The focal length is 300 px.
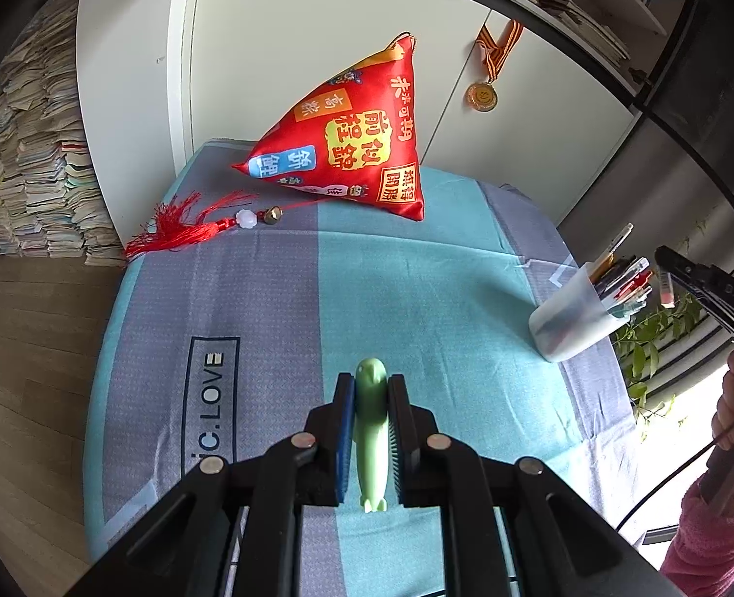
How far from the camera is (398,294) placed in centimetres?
27.0

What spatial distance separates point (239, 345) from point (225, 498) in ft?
0.53

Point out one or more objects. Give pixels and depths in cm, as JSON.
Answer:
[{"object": "desk", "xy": [447, 292], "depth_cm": 28.8}, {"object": "green pen", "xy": [371, 429], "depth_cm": 11.0}]

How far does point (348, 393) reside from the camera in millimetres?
105

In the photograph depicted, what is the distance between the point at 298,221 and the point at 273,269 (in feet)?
0.22

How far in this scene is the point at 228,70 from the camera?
395 mm

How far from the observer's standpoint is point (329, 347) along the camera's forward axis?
22.5 centimetres

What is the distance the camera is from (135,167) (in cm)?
45.3

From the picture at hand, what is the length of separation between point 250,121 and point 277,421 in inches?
22.55

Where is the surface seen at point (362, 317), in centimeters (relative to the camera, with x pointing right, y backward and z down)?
(-0.3, -24.8, 1.6)

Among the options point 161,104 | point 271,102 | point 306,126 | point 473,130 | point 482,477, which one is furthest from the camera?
point 473,130

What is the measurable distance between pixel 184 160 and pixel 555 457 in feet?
2.61

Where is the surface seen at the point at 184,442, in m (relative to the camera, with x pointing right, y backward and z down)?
(-0.121, -0.154, 0.093)

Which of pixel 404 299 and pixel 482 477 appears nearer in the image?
pixel 482 477

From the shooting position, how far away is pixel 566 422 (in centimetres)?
23.4

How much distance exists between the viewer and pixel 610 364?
0.982 ft

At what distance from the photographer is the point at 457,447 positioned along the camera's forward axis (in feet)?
0.23

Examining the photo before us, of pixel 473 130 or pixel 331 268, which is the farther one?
pixel 473 130
